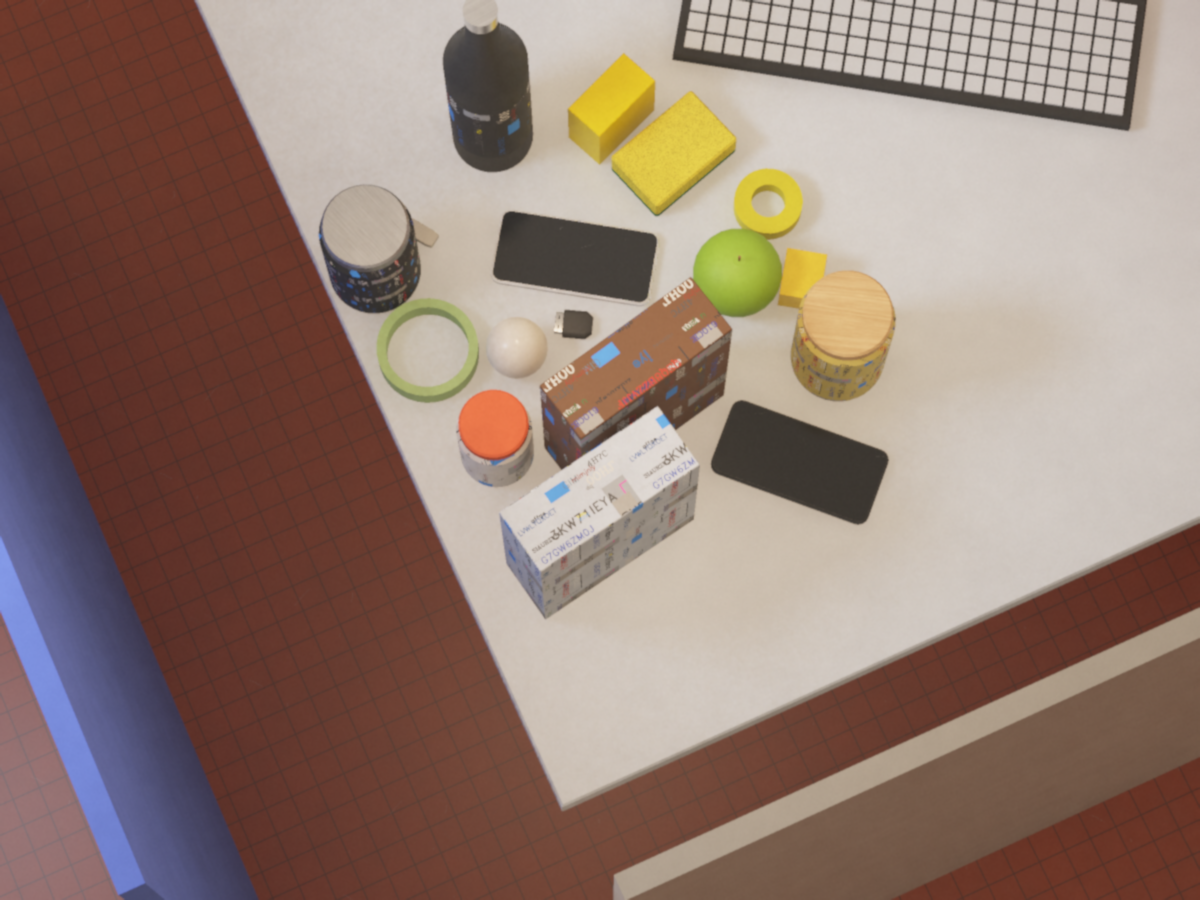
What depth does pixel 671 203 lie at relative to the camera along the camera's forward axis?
292.8 centimetres

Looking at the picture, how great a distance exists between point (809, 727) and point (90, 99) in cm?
110.7

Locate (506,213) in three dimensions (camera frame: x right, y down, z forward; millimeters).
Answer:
(-87, -220, 2923)

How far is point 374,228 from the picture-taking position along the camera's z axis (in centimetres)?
278.8

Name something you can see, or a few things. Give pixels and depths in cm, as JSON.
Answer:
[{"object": "box", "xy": [611, 108], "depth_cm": 287.5}, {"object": "plug", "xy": [574, 324], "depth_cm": 289.2}]

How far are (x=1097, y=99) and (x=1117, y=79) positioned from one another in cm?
2.8

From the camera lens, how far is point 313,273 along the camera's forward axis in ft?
11.820

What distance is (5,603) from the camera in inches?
87.76

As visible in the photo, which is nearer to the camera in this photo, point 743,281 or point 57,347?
point 743,281

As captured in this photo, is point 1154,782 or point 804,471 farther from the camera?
point 1154,782

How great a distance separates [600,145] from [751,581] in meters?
0.425

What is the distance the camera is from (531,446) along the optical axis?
9.237 feet

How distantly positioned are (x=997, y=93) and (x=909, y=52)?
0.299ft

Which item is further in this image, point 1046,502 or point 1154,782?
point 1154,782

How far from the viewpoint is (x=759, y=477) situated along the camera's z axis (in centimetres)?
285.8

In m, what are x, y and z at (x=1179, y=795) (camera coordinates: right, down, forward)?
(0.636, 0.379, 3.448)

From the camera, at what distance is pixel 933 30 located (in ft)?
9.717

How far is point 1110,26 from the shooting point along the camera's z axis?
9.708ft
